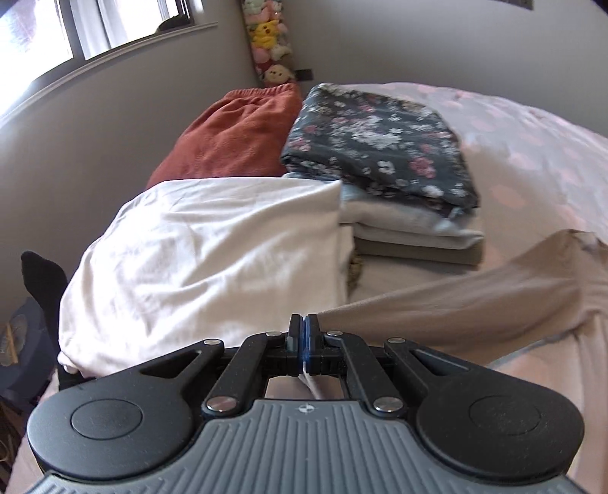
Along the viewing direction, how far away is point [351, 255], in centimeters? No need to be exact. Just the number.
31
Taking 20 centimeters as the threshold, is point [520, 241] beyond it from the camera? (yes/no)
Yes.
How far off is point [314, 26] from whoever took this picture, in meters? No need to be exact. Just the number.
1.42
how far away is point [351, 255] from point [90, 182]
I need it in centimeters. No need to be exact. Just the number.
114
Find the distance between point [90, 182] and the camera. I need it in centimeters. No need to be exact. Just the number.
90
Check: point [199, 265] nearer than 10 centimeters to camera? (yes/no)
No.
